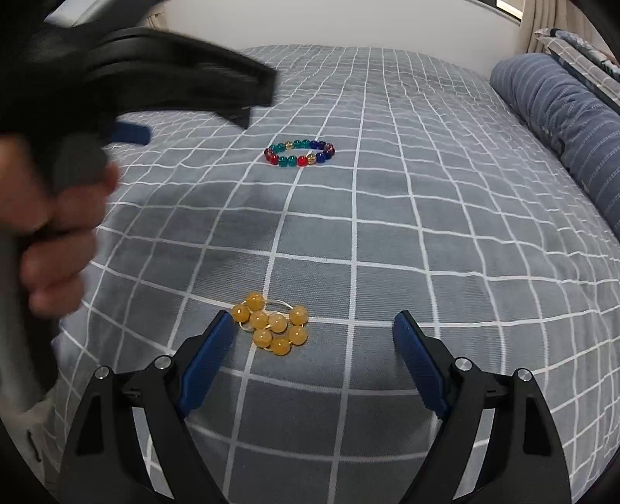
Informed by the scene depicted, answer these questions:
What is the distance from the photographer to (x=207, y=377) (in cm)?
7.3

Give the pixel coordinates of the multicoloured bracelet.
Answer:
[300,153]

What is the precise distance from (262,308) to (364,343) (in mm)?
57

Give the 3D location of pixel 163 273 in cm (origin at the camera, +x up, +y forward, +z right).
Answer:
(-1.5, 13.9, -10.5)

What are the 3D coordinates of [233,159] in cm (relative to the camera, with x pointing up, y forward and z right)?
(9.8, 22.7, -8.7)

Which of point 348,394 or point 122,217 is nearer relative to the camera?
point 348,394

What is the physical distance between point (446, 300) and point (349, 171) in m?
0.137

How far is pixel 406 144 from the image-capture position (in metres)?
0.252

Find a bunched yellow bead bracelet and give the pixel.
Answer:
(271, 326)

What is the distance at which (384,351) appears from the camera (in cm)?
11.1

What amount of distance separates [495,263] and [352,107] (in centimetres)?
32.6

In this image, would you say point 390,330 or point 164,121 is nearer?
point 390,330

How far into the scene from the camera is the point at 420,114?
34.6 cm

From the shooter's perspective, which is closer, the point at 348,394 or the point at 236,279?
the point at 348,394

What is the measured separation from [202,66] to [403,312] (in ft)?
0.472

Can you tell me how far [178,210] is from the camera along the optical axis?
17.6 centimetres

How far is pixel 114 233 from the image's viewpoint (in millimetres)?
163

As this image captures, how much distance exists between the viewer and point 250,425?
8.9cm

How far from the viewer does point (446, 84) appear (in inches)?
21.18
